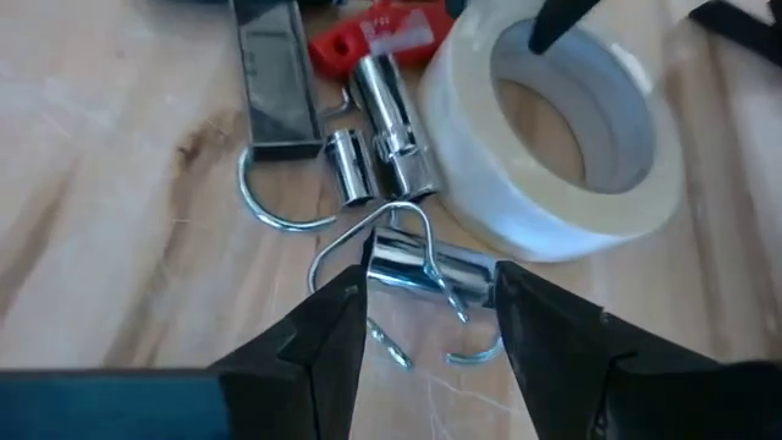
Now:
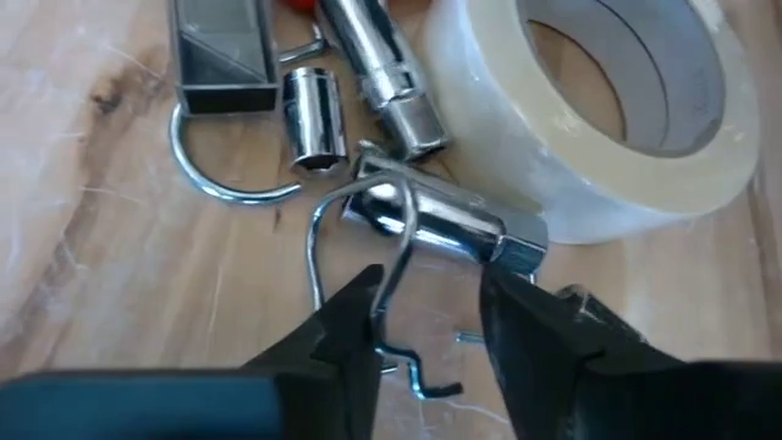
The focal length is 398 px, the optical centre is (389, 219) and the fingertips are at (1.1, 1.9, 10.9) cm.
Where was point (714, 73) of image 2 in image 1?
[646, 130]
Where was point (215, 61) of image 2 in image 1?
[275, 124]
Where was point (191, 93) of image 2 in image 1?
[258, 149]
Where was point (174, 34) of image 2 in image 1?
[245, 105]
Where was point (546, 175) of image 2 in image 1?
[517, 209]
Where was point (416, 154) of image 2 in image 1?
[417, 195]
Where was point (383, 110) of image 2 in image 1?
[390, 159]
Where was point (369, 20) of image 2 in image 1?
[387, 91]
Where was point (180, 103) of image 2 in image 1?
[245, 153]
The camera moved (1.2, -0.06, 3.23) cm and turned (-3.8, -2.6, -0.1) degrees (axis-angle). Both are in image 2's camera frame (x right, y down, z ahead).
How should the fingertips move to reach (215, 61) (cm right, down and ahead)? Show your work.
Match in image 1: (275, 124)
Lens distortion: small
Without the rotation = (275, 124) rotated by (3.8, 2.6, 0.1) degrees = (293, 97)
Shift in x = 293 - 215 = 78 px
Pixels from centre = 293 - 389 = -96 px
Depth = (focal length · move right - pixels from centre · move ahead) / shift = (398 · 1.2 - (-96) · 3.23) / 78 = (477.6 - (-310.08)) / 78 = 787.68 / 78 = 10.1 cm
Right of the camera = (x - centre x) · depth / focal length = (215 - 389) · 10.1 / 398 = -4.4 cm
Down from the camera = (y - centre y) · depth / focal length = (61 - 219) · 10.1 / 398 = -4.0 cm
From the fingertips = (right, down, depth) - fingertips = (-4.4, -4.0, 10.1) - (1.1, 1.9, 10.9) = (-5.5, -5.9, -0.8) cm
Between the fingers? no
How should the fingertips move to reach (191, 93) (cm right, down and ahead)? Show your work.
Match in image 1: (258, 149)
Lens distortion: small
Without the rotation = (258, 149) rotated by (3.8, 2.6, 0.1) degrees = (276, 122)
Shift in x = 276 - 191 = 85 px
Pixels from centre = 276 - 389 = -113 px
Depth = (focal length · move right - pixels from centre · move ahead) / shift = (398 · 1.2 - (-113) · 3.23) / 85 = (477.6 - (-364.99)) / 85 = 842.59 / 85 = 9.9 cm
Right of the camera = (x - centre x) · depth / focal length = (191 - 389) · 9.9 / 398 = -4.9 cm
Down from the camera = (y - centre y) · depth / focal length = (93 - 219) · 9.9 / 398 = -3.1 cm
From the fingertips = (right, down, depth) - fingertips = (-4.9, -3.1, 9.9) - (1.1, 1.9, 10.9) = (-6.0, -5.0, -1.0) cm
Between the fingers? no
